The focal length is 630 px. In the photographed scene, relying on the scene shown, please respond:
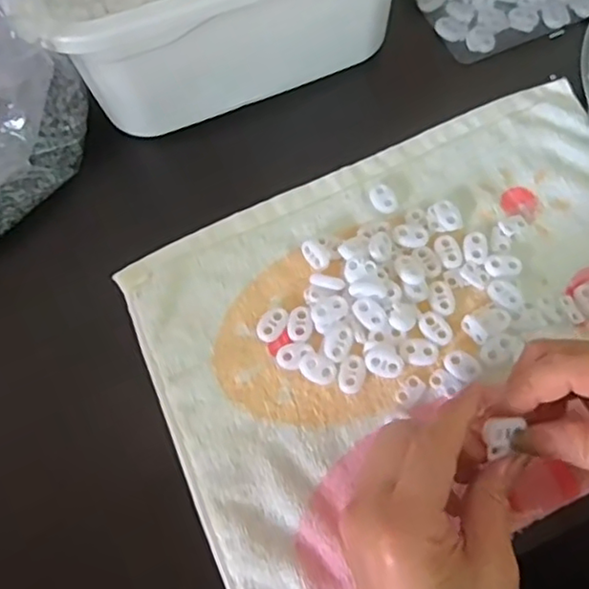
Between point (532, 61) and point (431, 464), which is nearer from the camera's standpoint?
point (431, 464)

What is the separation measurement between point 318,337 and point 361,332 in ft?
0.09

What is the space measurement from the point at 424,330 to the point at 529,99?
0.19m

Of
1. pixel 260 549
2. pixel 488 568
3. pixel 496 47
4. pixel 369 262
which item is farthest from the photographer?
pixel 496 47

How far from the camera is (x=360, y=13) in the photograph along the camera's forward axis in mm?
400

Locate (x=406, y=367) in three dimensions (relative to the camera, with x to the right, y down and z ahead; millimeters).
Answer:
(65, 42, 365)

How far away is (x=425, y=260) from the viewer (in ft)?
1.27

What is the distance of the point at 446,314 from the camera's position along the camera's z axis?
1.223 ft

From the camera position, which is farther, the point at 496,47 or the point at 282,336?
the point at 496,47

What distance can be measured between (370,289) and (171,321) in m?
0.12

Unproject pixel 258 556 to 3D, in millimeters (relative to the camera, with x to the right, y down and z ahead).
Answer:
(-18, 133, 332)

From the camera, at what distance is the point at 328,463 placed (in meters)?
0.35

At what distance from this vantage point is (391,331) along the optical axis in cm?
36.8

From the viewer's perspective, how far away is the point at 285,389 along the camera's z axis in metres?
0.37

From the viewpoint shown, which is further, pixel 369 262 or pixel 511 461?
pixel 369 262

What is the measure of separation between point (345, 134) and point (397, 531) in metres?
0.36

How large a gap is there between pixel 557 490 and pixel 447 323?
10.7cm

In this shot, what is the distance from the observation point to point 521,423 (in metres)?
0.30

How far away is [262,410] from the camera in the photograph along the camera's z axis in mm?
363

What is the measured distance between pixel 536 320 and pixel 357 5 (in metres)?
0.23

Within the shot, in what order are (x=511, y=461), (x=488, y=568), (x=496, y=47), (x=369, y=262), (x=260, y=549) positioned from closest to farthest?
(x=488, y=568) → (x=511, y=461) → (x=260, y=549) → (x=369, y=262) → (x=496, y=47)

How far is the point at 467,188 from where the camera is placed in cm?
40.8

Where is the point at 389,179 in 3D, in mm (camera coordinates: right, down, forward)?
(64, -77, 416)
